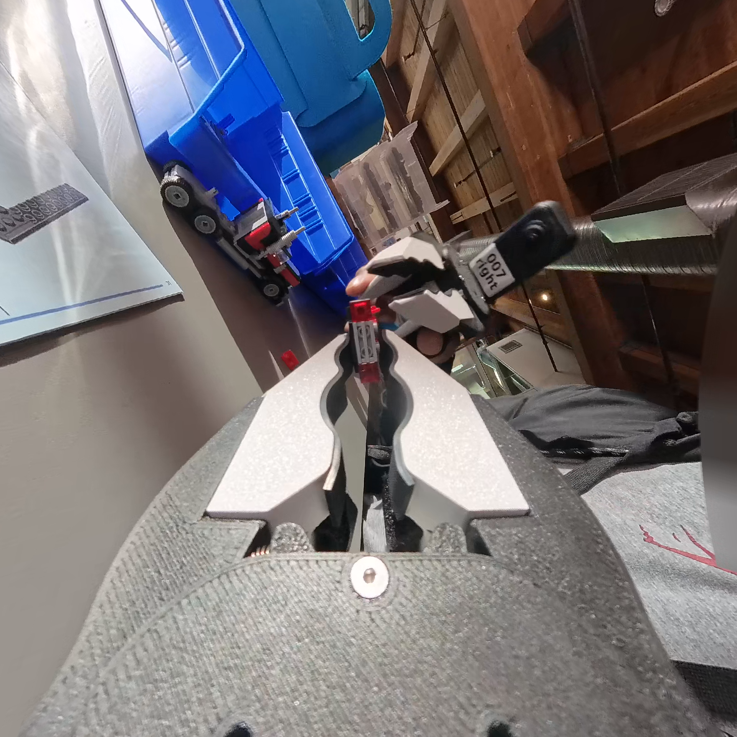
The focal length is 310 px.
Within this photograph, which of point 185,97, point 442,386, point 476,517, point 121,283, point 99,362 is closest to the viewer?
point 476,517

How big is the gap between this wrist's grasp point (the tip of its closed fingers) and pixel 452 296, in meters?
0.10

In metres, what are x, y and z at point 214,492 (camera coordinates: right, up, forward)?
(-0.034, -0.027, 0.068)

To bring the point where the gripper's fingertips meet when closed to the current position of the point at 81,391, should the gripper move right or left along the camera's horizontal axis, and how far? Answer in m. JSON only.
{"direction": "left", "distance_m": 0.102}

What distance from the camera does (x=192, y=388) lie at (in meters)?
0.16

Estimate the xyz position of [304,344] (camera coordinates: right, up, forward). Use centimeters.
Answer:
(-7.3, 2.7, 35.4)

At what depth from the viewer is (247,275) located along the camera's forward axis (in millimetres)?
300

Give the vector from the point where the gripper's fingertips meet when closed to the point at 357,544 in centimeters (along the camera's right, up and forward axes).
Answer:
(-0.9, -15.4, 9.0)

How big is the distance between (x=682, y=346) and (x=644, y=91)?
234.6cm

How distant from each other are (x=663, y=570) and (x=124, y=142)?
44.1 centimetres

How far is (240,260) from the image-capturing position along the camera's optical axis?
0.27 meters

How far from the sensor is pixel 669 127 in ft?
7.09

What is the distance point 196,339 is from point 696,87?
10.679 feet

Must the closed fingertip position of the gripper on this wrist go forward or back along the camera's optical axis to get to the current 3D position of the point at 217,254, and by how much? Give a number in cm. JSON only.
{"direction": "forward", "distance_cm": 10.7}

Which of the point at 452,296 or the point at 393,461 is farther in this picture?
the point at 452,296

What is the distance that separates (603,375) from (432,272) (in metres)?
4.90

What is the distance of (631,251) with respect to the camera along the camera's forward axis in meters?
2.14

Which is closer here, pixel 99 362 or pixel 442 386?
pixel 442 386

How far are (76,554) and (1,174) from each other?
14.6 cm

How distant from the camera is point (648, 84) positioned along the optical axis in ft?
7.94

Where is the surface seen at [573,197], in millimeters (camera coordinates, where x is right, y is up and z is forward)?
(2267, 1893, 3423)

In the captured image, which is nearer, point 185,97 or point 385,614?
point 385,614

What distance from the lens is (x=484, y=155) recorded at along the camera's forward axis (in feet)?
16.34

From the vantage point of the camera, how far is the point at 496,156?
4723 millimetres

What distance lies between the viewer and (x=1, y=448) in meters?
0.08

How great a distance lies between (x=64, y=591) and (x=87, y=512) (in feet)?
0.07

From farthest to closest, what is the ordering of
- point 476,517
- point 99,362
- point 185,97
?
point 185,97, point 99,362, point 476,517
